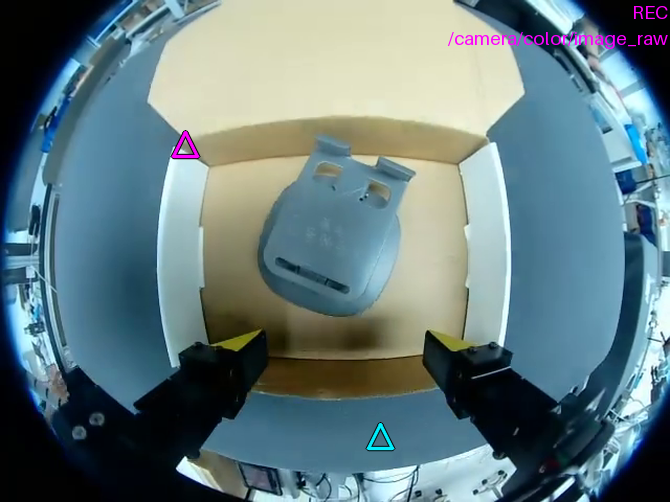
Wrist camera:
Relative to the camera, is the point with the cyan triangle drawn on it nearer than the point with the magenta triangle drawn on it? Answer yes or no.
no
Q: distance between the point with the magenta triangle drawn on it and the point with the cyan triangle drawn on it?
~26.8 cm
